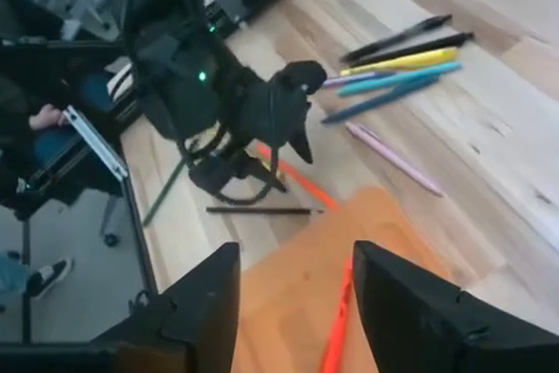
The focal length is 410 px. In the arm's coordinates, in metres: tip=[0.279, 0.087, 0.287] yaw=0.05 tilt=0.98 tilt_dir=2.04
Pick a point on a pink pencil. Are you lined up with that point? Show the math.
Pink pencil: pixel (358, 129)
Going straight down, the gripper lands at: (459, 360)
Offset right in the picture ≈ -0.055 m
Offset up in the picture ≈ 0.255 m
Picture right, in the arm's axes = (cos(yaw), sin(yaw)) = (cos(0.05), sin(0.05)) = (0.999, 0.050)
Picture up, in the arm's axes = (-sin(yaw), cos(yaw)) = (-0.050, 0.999)
Move = offset right × picture right + offset up × picture up = -0.055 × (0.999, 0.050) + 0.255 × (-0.050, 0.999) = (-0.068, 0.252) m
Target = tip + move = (0.279, 0.087) + (-0.068, 0.252) = (0.211, 0.339) m
Distance to move = √((-0.068)² + 0.252²) = 0.261 m
Lined up (within 0.02 m)? 0.261 ≥ 0.02, so no
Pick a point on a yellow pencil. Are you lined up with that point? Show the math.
Yellow pencil: pixel (433, 58)
Going straight down, the gripper lands at: (459, 360)
Offset right in the picture ≈ 0.043 m (measured in the arm's xy plane; from this camera angle, the point appears left of the landing spot)
Offset up in the picture ≈ 0.317 m
Picture right, in the arm's axes = (cos(yaw), sin(yaw)) = (cos(0.05), sin(0.05)) = (0.999, 0.050)
Picture up, in the arm's axes = (-sin(yaw), cos(yaw)) = (-0.050, 0.999)
Move = offset right × picture right + offset up × picture up = 0.043 × (0.999, 0.050) + 0.317 × (-0.050, 0.999) = (0.027, 0.319) m
Target = tip + move = (0.279, 0.087) + (0.027, 0.319) = (0.306, 0.406) m
Distance to move = √(0.027² + 0.319²) = 0.320 m
Lined up (within 0.02 m)? 0.320 ≥ 0.02, so no
